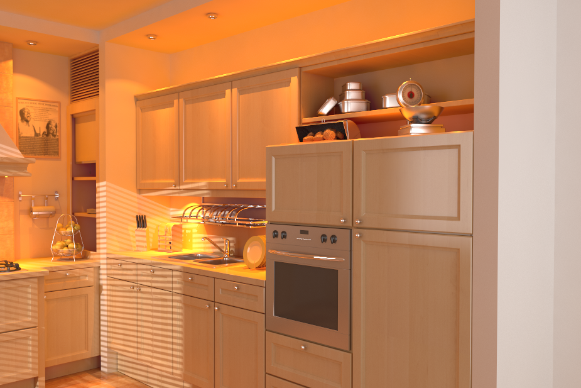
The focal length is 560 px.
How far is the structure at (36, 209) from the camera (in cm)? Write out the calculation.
Opposite edges: (18, 196), (58, 196)
Physical size: about 33.0 cm
Size in the image = 58 - 18 = 40 px
Distance from the camera = focal length * physical size / size in the image = 560 * 33.0 / 40 = 462.0 cm
